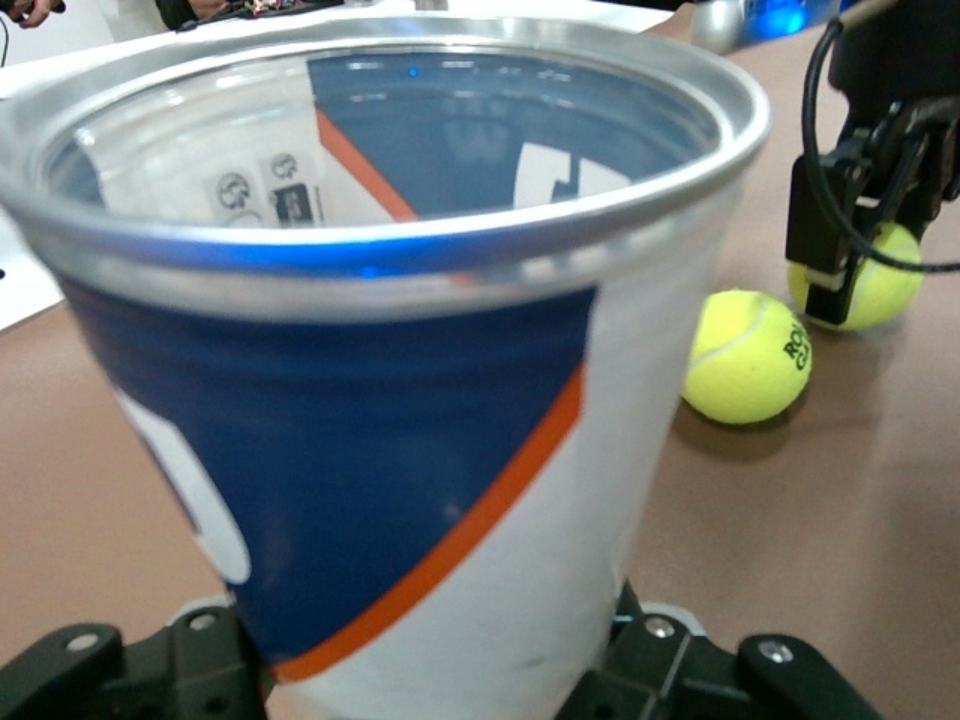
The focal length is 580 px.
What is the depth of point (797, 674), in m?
0.096
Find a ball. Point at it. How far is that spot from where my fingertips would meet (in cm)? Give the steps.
Where the fingertips would meet: pixel (448, 586), depth ≈ 16.4 cm
Ball: pixel (752, 353), depth ≈ 27.5 cm
Ahead = object depth - fingertip depth = 27.5 - 16.4 = 11.1 cm
Right of the fingertips ≈ 13.7 cm
Down from the fingertips ≈ -6.8 cm
Total distance = sqrt(ahead^2 + right^2 + down^2) = sqrt(11.1^2 + 13.7^2 + (-6.8)^2) = 18.9 cm
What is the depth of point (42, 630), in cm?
23.2
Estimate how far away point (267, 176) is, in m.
0.118
